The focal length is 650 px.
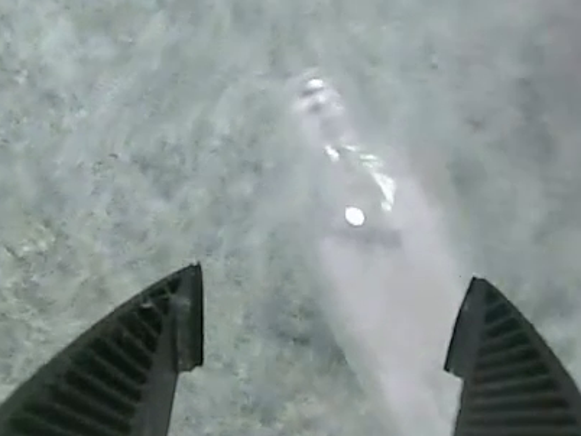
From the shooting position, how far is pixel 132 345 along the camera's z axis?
110mm

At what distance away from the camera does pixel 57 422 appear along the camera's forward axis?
91mm

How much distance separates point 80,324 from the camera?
20.4 centimetres

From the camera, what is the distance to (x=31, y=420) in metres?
0.091

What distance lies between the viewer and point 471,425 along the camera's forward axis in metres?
0.094

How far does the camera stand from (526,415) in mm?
95

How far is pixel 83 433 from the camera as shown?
9.1 centimetres

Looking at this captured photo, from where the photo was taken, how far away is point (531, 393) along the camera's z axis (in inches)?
3.90
